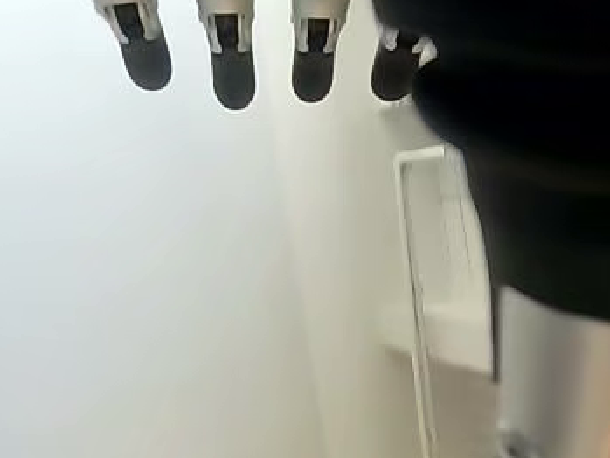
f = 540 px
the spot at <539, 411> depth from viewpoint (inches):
3.0
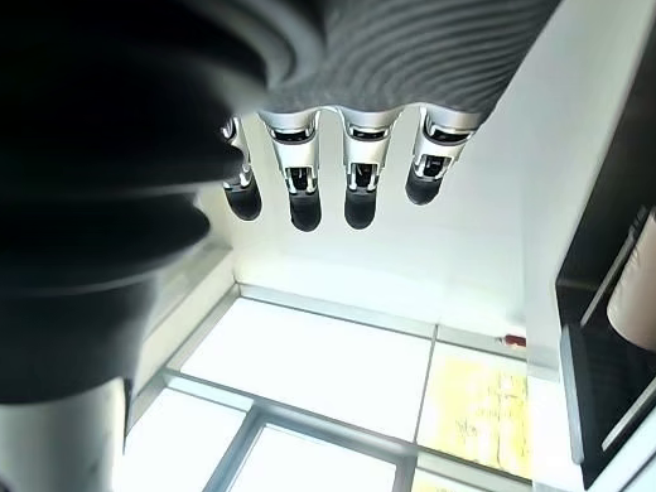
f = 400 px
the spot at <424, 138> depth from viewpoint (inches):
5.7
